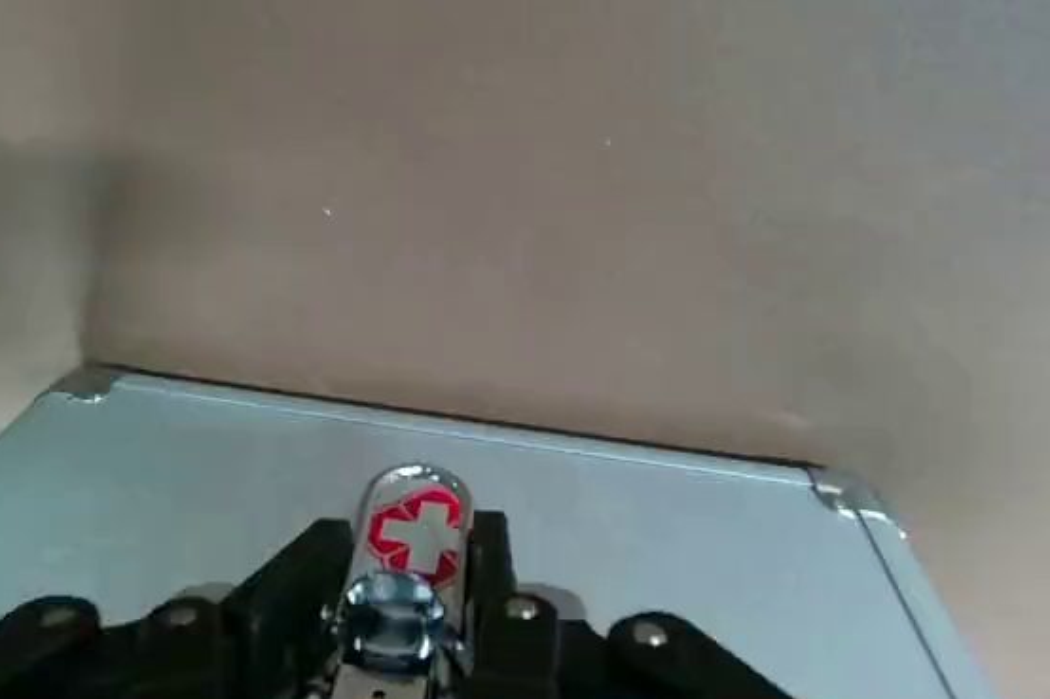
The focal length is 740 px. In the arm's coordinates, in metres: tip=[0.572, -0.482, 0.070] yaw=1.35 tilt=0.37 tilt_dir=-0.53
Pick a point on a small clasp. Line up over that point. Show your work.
Small clasp: at (412, 538)
Going straight down, the gripper lands at: (410, 539)
Offset right in the picture ≈ -0.001 m
Offset up in the picture ≈ -0.004 m
Picture right, in the arm's axes = (cos(yaw), sin(yaw)) = (cos(1.35), sin(1.35)) = (0.219, 0.976)
Picture up, in the arm's axes = (-sin(yaw), cos(yaw)) = (-0.976, 0.219)
Move = offset right × picture right + offset up × picture up = -0.001 × (0.219, 0.976) + (-0.004) × (-0.976, 0.219) = (0.004, -0.002) m
New position = tip + move = (0.572, -0.482) + (0.004, -0.002) = (0.576, -0.484) m
Distance to move = √(0.004² + (-0.002)²) = 0.004 m
Already lined up (within 0.02 m)? 0.004 < 0.02, so yes
